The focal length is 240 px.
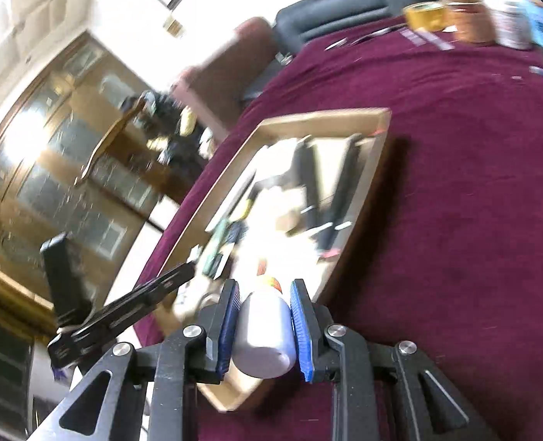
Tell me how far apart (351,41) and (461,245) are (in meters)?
0.523

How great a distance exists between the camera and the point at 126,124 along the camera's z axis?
75.0 centimetres

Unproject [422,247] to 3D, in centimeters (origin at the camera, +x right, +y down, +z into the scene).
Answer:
(11.1, 1.9, 14.9)

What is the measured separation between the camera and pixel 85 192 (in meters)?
2.227

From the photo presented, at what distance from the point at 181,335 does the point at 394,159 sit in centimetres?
22.4

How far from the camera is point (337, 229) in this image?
0.188 metres

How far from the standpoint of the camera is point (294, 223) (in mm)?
223

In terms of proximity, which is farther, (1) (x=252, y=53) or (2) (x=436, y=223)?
(1) (x=252, y=53)

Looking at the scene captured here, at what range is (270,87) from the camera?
0.478 metres

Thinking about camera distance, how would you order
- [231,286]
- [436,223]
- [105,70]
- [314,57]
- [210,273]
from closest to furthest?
[231,286], [436,223], [210,273], [314,57], [105,70]

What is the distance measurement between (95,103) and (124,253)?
1.994 meters

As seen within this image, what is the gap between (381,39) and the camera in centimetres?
34.8

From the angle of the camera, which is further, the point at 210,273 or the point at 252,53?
the point at 252,53

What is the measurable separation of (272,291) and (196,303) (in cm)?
18.1

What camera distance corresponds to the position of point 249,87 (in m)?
1.321

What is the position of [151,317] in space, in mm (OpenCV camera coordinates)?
(-171, 139, 291)

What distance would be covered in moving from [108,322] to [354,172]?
0.248 metres

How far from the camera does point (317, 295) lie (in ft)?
0.479

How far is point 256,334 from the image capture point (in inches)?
3.36

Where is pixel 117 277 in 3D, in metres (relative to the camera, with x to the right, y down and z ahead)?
(-1.975, 0.726, 2.532)

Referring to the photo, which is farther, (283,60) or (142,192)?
(142,192)

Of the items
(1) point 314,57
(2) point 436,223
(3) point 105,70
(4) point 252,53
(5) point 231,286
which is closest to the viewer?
(5) point 231,286

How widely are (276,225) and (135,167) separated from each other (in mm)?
828
